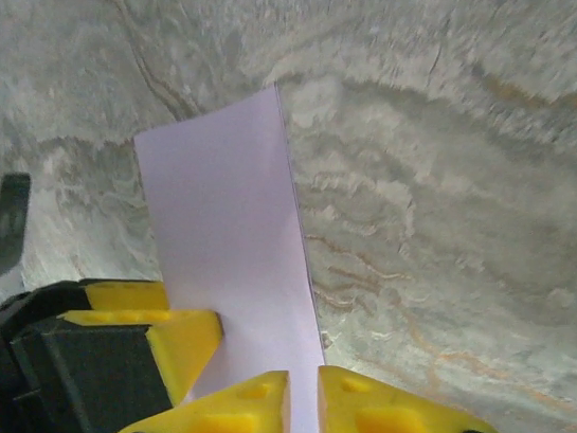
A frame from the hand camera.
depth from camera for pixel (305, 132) 146mm
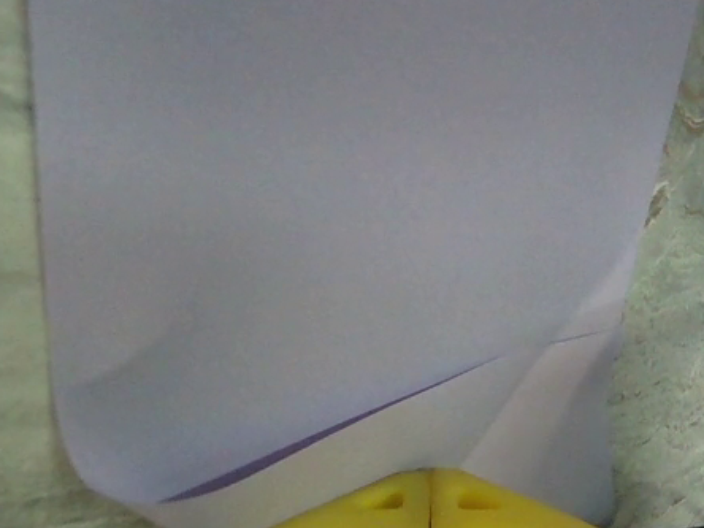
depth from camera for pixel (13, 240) 50mm
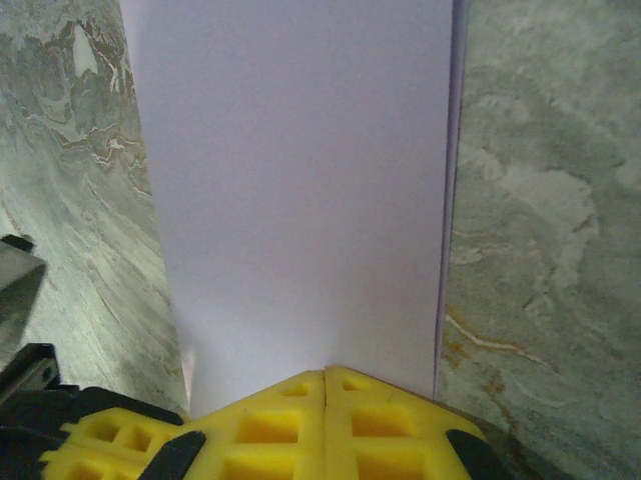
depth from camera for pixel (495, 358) 66mm
